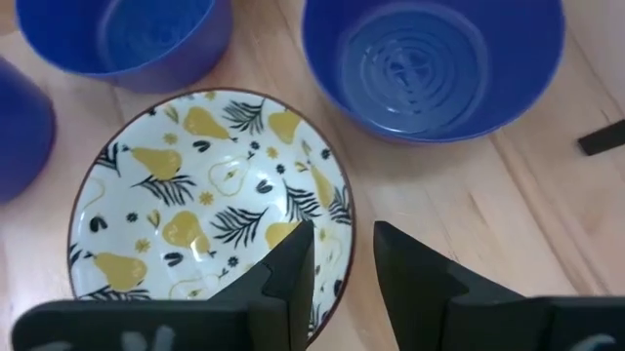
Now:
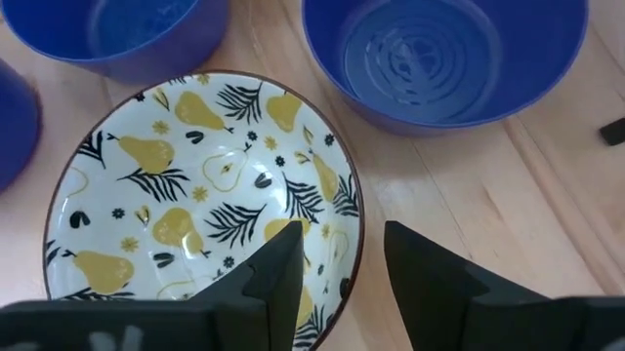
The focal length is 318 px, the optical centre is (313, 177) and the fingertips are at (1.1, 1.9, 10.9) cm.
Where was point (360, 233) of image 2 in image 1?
[352, 239]
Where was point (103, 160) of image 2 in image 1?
[118, 169]
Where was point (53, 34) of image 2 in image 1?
[66, 47]
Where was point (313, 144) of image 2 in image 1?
[311, 156]
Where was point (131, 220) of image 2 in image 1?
[143, 223]
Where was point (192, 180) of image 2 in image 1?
[199, 186]
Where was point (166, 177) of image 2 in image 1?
[175, 183]
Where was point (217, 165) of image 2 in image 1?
[221, 171]
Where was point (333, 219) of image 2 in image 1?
[329, 225]
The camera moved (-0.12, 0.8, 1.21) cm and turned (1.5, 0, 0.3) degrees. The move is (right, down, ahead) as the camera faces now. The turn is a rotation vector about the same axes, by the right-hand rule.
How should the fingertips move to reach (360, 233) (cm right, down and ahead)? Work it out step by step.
Same point in image 1: (352, 239)
Lens distortion: small, but there's too little parallax to triangulate reliably
Depth ≈ 10.8 cm
Right of the camera = (x - centre x) · depth / focal length = (360 - 313) · 10.8 / 318 = 1.6 cm
Down from the camera = (y - centre y) · depth / focal length = (233 - 177) · 10.8 / 318 = 1.9 cm
From the fingertips = (right, down, depth) - fingertips = (1.6, 1.9, 10.8) - (1.1, 1.9, 10.9) = (0.5, 0.0, -0.1) cm
Would the fingertips close on that exact spot? yes
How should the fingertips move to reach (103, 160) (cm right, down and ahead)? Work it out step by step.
Same point in image 1: (118, 169)
Lens distortion: small
Without the rotation = (118, 169) rotated by (-1.5, 0, -0.3) degrees = (118, 178)
Disparity in y = 178 - 160 = 18 px
Pixels from centre = 178 - 177 = 1 px
Depth = (focal length · move down - pixels from centre · move ahead) / disparity = (318 · 0.8 - 1 · 1.21) / 18 = (254.4 - 1.21) / 18 = 253.19 / 18 = 14.1 cm
Right of the camera = (x - centre x) · depth / focal length = (103 - 313) · 14.1 / 318 = -9.3 cm
Down from the camera = (y - centre y) · depth / focal length = (160 - 177) · 14.1 / 318 = -0.8 cm
From the fingertips = (right, down, depth) - fingertips = (-9.3, -0.8, 14.1) - (1.1, 1.9, 10.9) = (-10.4, -2.7, 3.2) cm
Would the fingertips close on that exact spot? no
